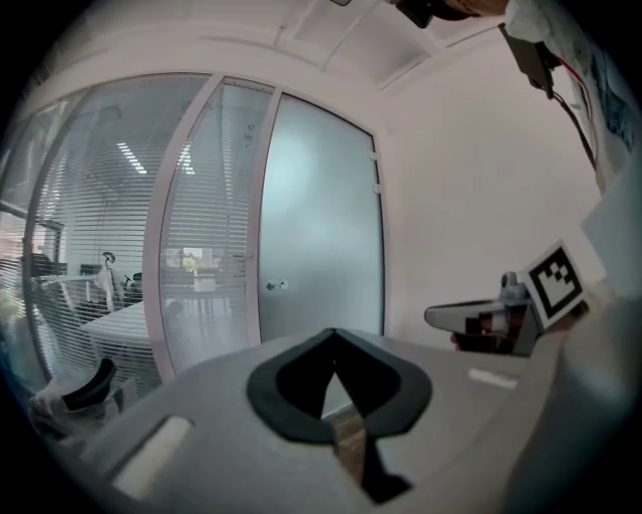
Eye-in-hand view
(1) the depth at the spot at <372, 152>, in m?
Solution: 1.117 m
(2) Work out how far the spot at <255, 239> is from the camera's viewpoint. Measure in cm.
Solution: 61.1 cm
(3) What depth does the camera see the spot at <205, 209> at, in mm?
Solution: 509 mm
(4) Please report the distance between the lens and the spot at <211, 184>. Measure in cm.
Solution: 51.8 cm
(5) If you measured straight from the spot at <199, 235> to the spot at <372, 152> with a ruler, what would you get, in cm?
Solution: 135.4 cm
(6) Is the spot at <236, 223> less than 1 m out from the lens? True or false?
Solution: true
